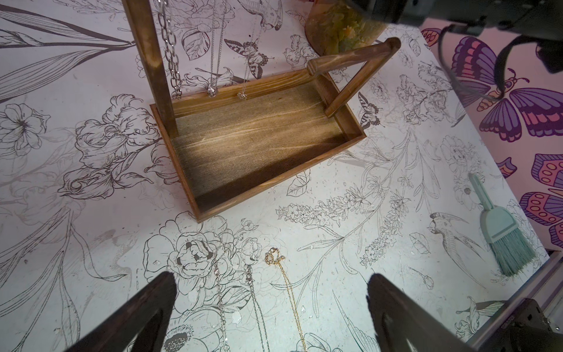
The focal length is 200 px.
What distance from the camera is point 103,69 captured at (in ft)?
0.91

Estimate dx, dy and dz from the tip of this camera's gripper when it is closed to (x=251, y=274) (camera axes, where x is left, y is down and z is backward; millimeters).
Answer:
(27, 74, -161)

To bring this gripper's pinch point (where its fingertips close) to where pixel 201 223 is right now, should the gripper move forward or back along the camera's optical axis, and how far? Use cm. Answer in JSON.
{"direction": "forward", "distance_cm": 16.2}

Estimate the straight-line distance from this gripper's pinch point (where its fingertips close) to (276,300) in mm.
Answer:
193

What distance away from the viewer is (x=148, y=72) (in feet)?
0.56

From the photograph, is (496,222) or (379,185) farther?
(496,222)

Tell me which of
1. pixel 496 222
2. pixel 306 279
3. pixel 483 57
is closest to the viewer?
pixel 306 279

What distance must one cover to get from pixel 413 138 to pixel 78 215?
593mm

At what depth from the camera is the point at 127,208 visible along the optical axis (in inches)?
9.34

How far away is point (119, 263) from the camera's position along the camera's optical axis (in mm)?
219

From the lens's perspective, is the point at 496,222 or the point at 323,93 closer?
the point at 323,93

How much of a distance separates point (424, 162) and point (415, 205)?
0.359 ft

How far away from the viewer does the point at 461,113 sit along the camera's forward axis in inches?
21.20

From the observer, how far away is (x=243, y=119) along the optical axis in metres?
0.32

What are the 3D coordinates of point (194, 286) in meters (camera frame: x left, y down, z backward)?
(0.092, 0.127, -0.234)

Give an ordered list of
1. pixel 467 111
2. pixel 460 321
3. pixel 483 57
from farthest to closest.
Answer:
pixel 467 111, pixel 483 57, pixel 460 321

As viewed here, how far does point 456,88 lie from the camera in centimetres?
59.5

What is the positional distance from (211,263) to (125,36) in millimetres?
342

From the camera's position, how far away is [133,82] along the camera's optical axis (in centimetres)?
28.6

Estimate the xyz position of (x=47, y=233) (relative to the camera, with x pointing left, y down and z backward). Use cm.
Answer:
(23.8, 6.1, -20.8)

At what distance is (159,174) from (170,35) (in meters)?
0.23

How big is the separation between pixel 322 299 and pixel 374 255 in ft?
0.38

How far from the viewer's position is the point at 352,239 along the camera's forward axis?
31.7cm

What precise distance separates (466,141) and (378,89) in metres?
0.28

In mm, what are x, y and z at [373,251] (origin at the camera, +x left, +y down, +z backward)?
(-166, 121, -323)

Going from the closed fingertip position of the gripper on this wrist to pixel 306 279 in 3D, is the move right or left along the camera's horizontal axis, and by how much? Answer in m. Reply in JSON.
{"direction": "right", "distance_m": 0.048}

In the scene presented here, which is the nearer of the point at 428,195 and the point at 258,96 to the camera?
the point at 258,96
